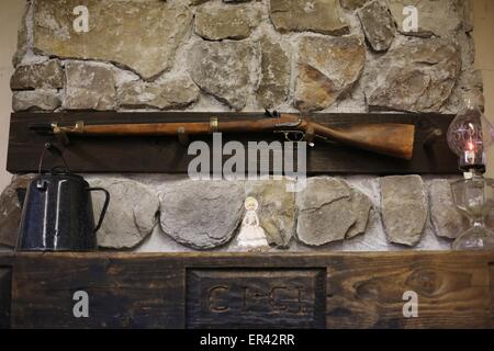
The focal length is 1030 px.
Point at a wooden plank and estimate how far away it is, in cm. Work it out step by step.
Pixel: (178, 158)
Edges: (10, 142), (448, 148)
Span in the image = √((448 − 10)² + (148 − 142)²) = 438 px
Real span ≈ 140.4 cm
Distance from the camera = focal length × real span ÷ span in the image = 1030 × 140.4 ÷ 438 = 330.2 cm
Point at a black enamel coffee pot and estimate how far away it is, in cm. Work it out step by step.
Pixel: (59, 212)
Edges: (56, 250), (59, 150)
Span in the image = √((59 − 56)² + (250 − 150)²) = 100 px
Real span ≈ 29.5 cm
Distance from the camera = focal length × real span ÷ span in the image = 1030 × 29.5 ÷ 100 = 303.9 cm
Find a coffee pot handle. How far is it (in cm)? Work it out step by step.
Pixel: (104, 206)
Edges: (99, 229), (102, 188)
Span in the image = √((102 − 99)² + (229 − 188)²) = 41 px
Real span ≈ 12.8 cm
Distance from the camera = focal length × real span ÷ span in the image = 1030 × 12.8 ÷ 41 = 321.6 cm
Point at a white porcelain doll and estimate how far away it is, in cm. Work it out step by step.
Pixel: (251, 229)
Edges: (249, 196), (254, 250)
Span in the image = √((254 − 249)² + (250 − 196)²) = 54 px
Real span ≈ 16.4 cm
Distance from the camera = focal length × real span ÷ span in the image = 1030 × 16.4 ÷ 54 = 312.8 cm
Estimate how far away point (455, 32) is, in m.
3.41
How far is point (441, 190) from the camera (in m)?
3.29
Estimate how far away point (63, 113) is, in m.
3.34
